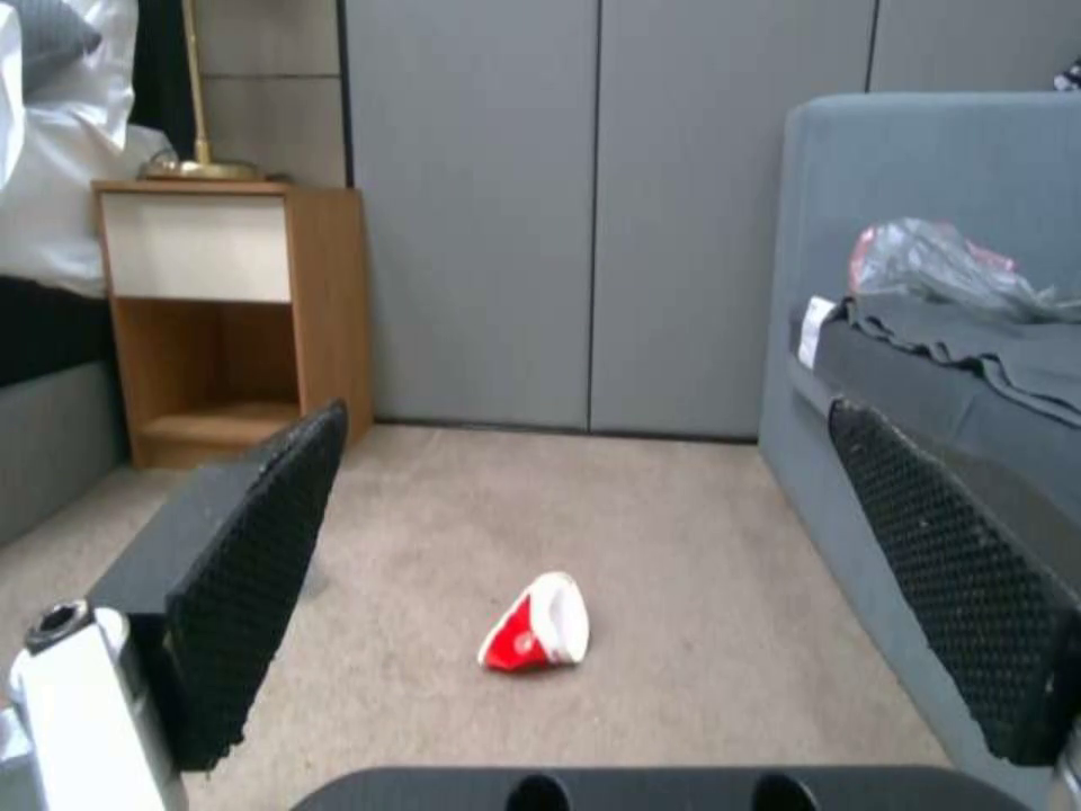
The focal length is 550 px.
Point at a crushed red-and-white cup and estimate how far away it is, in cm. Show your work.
Location: (538, 639)
Opposite edges: (492, 627), (588, 615)
Size in the image = sqrt((588 - 492)^2 + (627 - 615)^2) = 97 px
Actual size ≈ 12.4 cm
Distance from the camera = focal length * actual size / size in the image = 550 * 12.4 / 97 = 70.3 cm
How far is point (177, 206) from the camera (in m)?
0.977
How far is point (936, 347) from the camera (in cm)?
55.8
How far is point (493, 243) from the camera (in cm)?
126.7
